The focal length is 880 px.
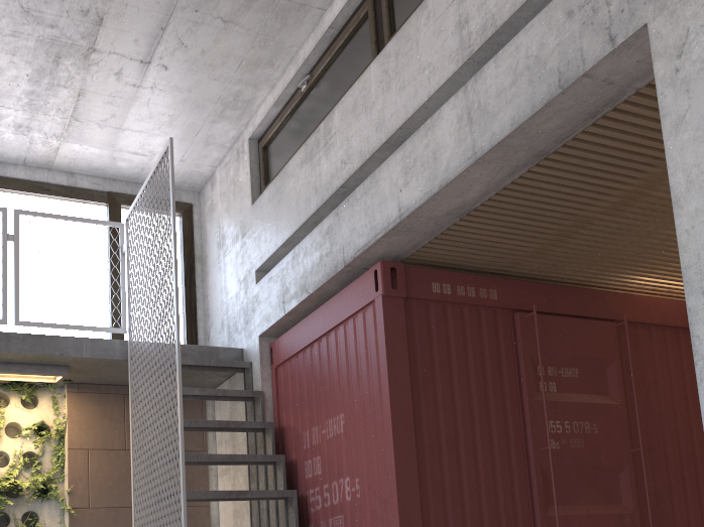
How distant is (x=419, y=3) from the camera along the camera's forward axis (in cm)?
562

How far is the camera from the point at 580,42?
405 centimetres

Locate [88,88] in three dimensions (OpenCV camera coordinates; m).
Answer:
(-2.03, -1.32, 7.29)

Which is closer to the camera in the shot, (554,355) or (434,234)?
(434,234)

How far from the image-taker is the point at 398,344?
18.3ft

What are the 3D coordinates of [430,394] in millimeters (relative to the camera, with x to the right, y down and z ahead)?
(496, 823, 5570)

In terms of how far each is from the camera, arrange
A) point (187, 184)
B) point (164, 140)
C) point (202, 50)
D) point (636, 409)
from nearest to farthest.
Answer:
point (636, 409), point (202, 50), point (164, 140), point (187, 184)

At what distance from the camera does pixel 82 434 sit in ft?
24.5

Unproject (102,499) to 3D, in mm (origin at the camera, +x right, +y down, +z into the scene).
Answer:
(-2128, 1982, 7340)

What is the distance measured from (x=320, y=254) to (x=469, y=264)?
3.43 ft

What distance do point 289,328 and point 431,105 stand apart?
252cm

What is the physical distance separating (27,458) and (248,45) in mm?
3779

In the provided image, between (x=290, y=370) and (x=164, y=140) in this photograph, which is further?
(x=164, y=140)

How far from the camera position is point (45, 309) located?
7950 millimetres

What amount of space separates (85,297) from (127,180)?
1.25m

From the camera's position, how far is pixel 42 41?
673 centimetres

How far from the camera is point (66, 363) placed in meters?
7.03

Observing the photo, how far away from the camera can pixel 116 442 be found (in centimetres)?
757

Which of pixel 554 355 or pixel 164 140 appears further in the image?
pixel 164 140

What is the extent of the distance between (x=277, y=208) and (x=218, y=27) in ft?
4.35

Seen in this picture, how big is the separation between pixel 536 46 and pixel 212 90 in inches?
144

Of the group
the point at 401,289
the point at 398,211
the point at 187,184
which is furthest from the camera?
the point at 187,184

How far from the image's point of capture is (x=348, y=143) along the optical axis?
607 centimetres
